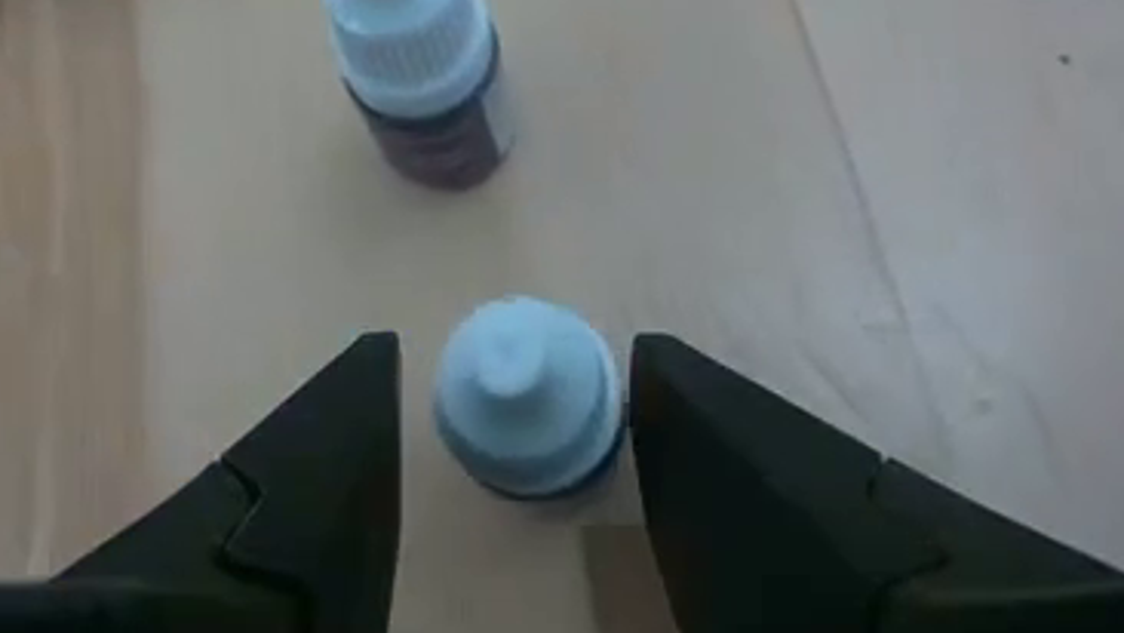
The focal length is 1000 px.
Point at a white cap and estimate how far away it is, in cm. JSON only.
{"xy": [529, 388], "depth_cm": 9.2}
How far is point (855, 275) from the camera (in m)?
0.123
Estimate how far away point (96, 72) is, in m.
0.152
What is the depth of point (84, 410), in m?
0.134
